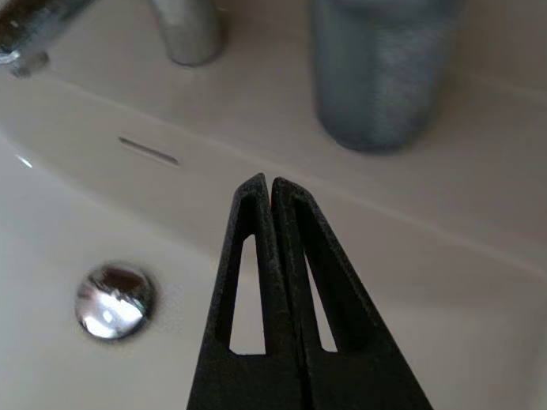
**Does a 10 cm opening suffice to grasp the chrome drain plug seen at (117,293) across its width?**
yes

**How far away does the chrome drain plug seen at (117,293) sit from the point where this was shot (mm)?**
Along the camera's viewing axis, the chrome drain plug seen at (117,293) is 424 mm out.

